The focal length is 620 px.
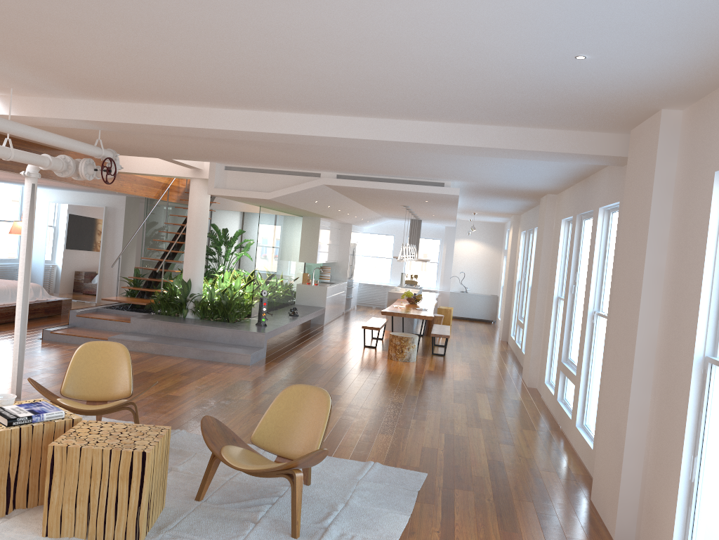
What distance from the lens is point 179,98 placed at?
4996mm

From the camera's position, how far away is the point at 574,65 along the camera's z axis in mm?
3250

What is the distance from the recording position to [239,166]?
28.3ft

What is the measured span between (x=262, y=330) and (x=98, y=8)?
654 centimetres

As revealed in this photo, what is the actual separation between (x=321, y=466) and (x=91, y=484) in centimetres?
192

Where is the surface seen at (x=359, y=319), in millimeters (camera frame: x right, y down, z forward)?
(-8, 1179, 14828)

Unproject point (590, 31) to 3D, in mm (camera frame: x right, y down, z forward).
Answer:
(1020, -1054, 2753)

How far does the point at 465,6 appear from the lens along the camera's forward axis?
261 centimetres

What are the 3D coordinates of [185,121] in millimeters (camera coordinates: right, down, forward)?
(-1484, -1257, 5295)

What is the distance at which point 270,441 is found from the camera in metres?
4.29

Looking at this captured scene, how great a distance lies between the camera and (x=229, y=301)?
9.76m

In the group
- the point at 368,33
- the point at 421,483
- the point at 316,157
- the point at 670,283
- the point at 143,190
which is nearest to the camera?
the point at 368,33

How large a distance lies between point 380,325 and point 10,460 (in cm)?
780

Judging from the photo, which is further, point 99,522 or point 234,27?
point 99,522

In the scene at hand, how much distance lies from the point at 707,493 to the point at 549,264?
5619 mm

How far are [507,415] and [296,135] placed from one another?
4003mm

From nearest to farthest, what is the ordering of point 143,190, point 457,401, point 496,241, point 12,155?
point 12,155 → point 457,401 → point 143,190 → point 496,241

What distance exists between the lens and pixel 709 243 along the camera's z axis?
335cm

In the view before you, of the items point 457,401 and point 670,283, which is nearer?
point 670,283

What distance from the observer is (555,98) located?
392cm

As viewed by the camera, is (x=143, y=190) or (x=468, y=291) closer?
(x=143, y=190)

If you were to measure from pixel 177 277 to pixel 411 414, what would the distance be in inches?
204

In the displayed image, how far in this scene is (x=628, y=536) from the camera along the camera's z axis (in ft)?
13.3
